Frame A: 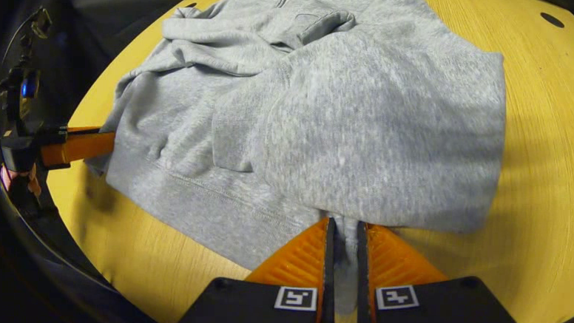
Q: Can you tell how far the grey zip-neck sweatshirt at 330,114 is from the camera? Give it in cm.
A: 14.1
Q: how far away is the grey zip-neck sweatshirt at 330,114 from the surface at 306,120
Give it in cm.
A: 1.6
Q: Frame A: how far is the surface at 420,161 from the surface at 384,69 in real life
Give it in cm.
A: 7.7
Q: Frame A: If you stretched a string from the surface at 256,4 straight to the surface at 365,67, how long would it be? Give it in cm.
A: 32.0
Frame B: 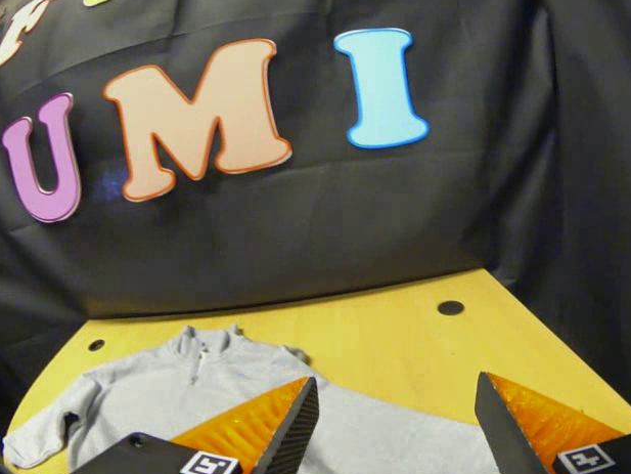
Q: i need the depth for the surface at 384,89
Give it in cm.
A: 61.1
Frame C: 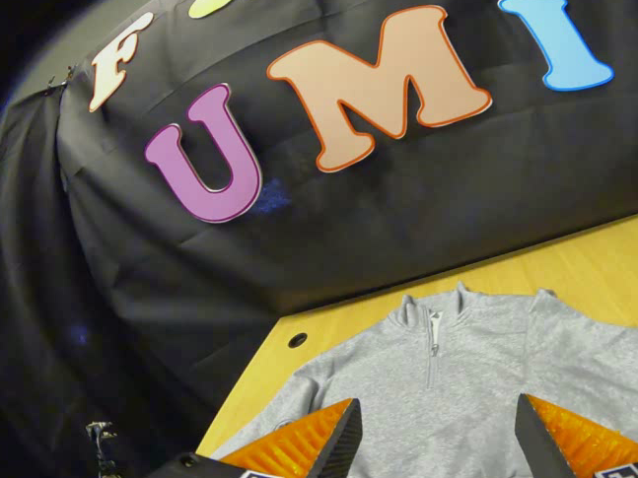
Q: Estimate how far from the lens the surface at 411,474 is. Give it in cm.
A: 24.7
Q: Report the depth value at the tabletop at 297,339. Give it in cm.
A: 71.0
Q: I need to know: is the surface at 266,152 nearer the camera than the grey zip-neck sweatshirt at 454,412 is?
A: No
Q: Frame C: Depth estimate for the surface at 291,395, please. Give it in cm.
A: 47.9
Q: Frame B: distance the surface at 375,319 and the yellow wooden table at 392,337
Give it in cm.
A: 7.3
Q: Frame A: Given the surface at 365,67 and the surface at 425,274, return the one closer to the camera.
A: surface at 425,274
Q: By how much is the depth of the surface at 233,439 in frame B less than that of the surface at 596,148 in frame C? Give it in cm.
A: 33.9
